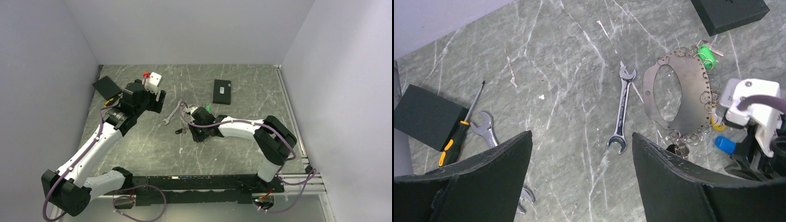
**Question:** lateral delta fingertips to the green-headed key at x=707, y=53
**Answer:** Roughly 9.1 inches right for the green-headed key at x=707, y=53.

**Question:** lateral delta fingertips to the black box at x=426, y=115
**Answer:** Roughly 13.6 inches left for the black box at x=426, y=115.

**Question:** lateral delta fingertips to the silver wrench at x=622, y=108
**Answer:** Roughly 2.7 inches right for the silver wrench at x=622, y=108.

